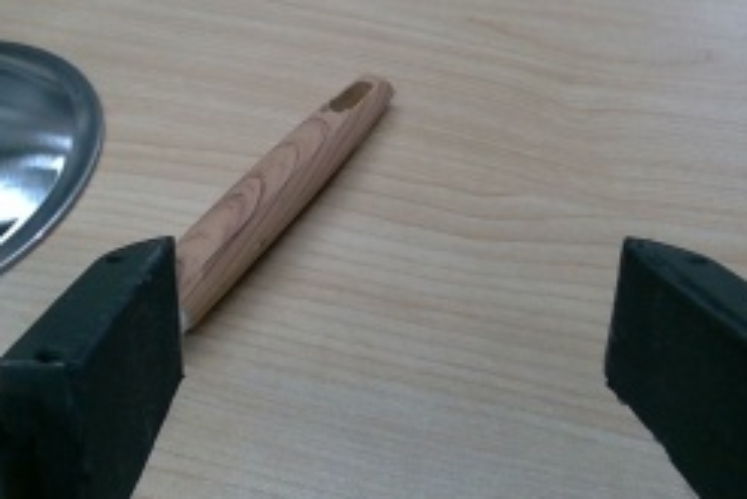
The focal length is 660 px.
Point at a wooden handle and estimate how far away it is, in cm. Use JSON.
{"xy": [252, 213], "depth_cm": 19.4}
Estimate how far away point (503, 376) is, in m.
0.179
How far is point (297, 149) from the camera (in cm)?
21.2
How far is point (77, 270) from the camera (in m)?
0.208
